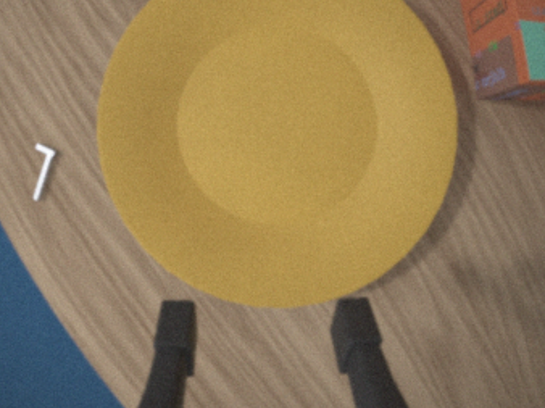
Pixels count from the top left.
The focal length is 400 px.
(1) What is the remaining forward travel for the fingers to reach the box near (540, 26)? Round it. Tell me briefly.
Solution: 0.10 meters forward.
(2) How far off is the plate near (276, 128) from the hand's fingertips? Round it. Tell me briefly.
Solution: Around 0.14 meters to the plate near (276, 128).
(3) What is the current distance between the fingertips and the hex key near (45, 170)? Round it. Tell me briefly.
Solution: It measures 0.20 meters.
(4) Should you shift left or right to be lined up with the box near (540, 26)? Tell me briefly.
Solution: Going by the photo, right.
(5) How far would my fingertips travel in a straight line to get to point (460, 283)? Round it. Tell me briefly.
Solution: It measures 0.18 meters.
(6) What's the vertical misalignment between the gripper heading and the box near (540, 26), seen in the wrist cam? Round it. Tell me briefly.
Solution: Should be 0.09 meters up.
